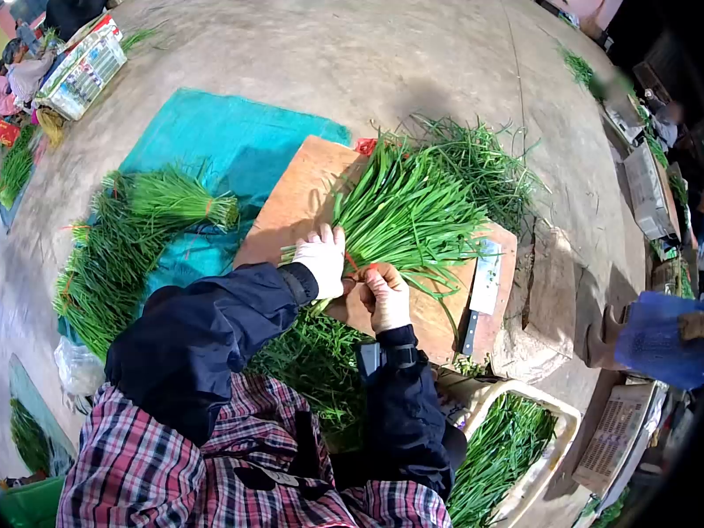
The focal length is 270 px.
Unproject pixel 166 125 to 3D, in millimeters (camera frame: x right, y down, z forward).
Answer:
(-789, -599, 850)

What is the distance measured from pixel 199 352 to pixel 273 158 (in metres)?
0.84

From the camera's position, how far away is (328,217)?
0.56 meters

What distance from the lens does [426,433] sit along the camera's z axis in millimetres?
300

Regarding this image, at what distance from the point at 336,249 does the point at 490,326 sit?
0.40 m

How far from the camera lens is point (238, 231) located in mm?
800

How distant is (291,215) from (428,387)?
420 mm

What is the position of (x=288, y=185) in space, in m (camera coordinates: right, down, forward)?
(-0.137, -0.171, 0.558)

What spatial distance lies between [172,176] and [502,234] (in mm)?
1069

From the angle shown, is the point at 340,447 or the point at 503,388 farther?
the point at 340,447

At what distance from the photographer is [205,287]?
0.26 metres

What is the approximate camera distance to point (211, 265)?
0.78m

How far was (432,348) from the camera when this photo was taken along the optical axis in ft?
1.75

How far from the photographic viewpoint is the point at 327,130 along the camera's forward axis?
3.031 feet

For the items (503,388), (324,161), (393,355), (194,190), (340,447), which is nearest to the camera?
(393,355)

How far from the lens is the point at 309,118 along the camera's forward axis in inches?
36.90

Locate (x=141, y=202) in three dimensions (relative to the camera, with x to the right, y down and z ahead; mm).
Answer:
(-725, -208, 712)

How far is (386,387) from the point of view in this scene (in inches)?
13.76

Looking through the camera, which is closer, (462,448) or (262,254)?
(462,448)

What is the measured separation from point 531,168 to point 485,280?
2.914 feet

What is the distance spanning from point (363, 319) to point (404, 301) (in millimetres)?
147

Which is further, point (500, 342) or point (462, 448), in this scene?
point (500, 342)

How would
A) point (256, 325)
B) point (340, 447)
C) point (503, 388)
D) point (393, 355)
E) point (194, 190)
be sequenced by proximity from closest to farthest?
point (256, 325) < point (393, 355) < point (503, 388) < point (340, 447) < point (194, 190)
